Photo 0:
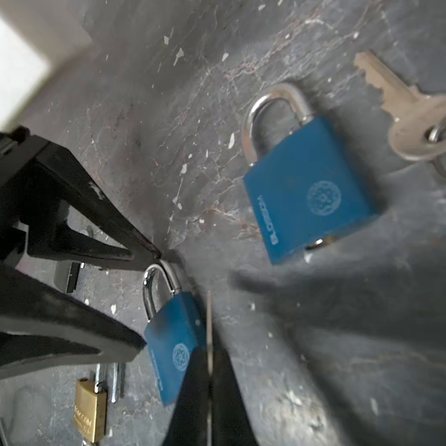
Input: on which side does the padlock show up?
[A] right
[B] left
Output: A
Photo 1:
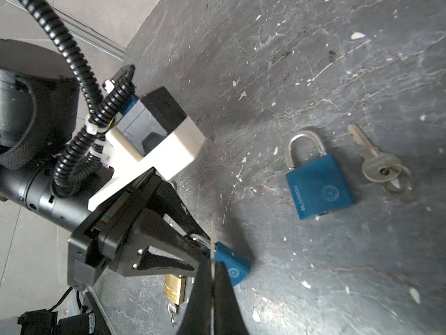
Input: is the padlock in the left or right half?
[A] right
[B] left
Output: A
